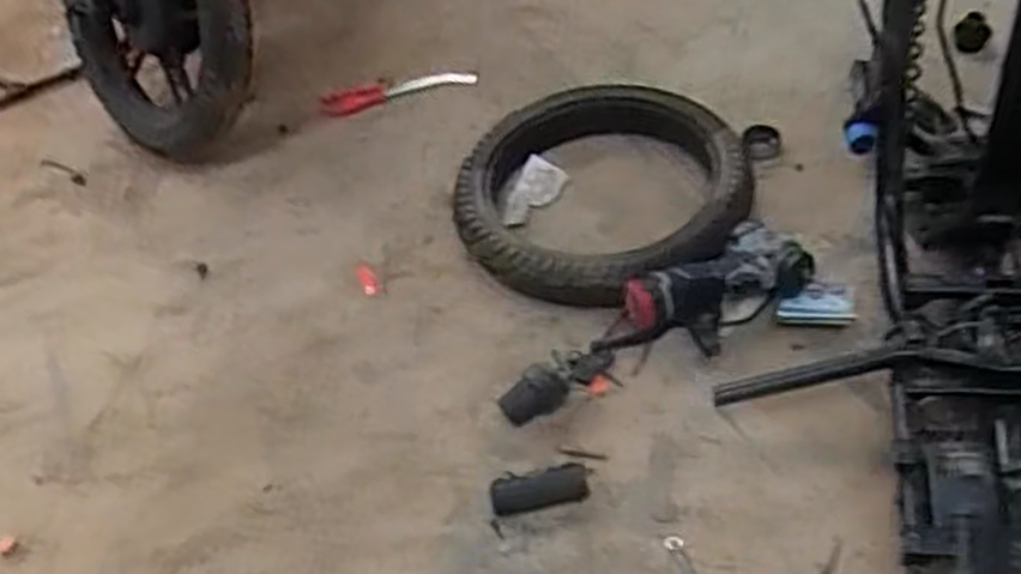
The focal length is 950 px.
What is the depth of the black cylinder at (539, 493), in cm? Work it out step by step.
Opposite edges: (489, 499), (588, 479)
Physical size across the view ≈ 10.2 cm
Apparent size = √((588 − 489)² + (499 − 479)²) = 101 px
Depth = focal length × physical size ÷ apparent size = 950 × 10.2 ÷ 101 = 95.9 cm
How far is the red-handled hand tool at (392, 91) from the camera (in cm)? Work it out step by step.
Opposite edges: (320, 109), (474, 72)
Physical size across the view ≈ 23.3 cm
Apparent size = √((474 − 320)² + (109 − 72)²) = 158 px
Depth = focal length × physical size ÷ apparent size = 950 × 23.3 ÷ 158 = 140.1 cm
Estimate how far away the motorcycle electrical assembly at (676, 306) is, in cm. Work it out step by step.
Opposite edges: (499, 398), (811, 252)
Physical size across the view ≈ 38.3 cm
Apparent size = √((811 − 499)² + (398 − 252)²) = 344 px
Depth = focal length × physical size ÷ apparent size = 950 × 38.3 ÷ 344 = 105.8 cm
